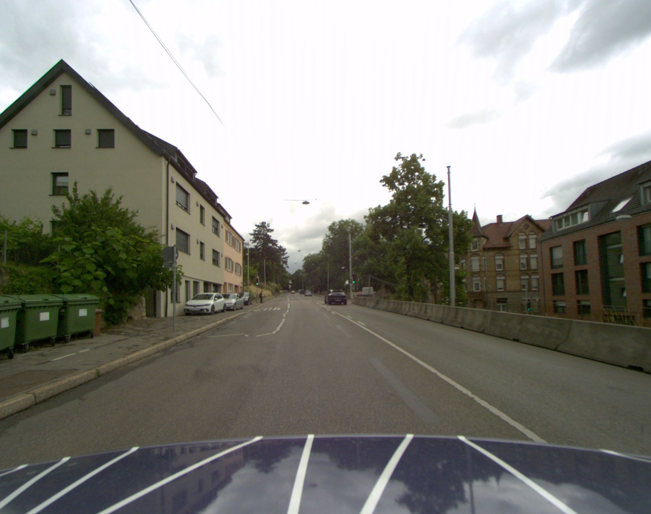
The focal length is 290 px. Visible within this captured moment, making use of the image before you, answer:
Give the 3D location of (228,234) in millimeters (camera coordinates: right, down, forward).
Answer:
(-10347, -2327, 30866)

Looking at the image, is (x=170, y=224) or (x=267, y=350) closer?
(x=267, y=350)

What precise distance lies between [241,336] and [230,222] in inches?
1084

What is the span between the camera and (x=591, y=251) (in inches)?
1072

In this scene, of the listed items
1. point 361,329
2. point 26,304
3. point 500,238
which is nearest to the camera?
point 26,304

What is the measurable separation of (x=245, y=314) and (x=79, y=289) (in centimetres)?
1236

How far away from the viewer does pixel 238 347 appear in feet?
27.8

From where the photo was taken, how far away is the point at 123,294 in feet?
39.3

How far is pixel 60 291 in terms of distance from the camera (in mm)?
8847

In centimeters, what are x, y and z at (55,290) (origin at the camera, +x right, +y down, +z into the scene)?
(-889, 108, 915)

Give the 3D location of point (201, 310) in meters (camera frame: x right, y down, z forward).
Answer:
(-7.71, 3.33, 17.48)

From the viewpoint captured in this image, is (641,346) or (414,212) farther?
(414,212)

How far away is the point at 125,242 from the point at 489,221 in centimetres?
5364

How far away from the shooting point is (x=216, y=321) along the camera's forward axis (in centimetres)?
1509

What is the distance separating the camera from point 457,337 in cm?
935

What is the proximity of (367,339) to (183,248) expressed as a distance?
15.6 m

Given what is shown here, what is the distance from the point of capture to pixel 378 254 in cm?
4560

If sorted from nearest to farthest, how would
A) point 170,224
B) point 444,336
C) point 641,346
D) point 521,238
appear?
1. point 641,346
2. point 444,336
3. point 170,224
4. point 521,238

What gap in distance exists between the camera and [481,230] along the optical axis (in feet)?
154

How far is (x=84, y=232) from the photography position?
1088 centimetres

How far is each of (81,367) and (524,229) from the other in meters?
54.4

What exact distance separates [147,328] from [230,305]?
1041cm

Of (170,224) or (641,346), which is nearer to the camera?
(641,346)
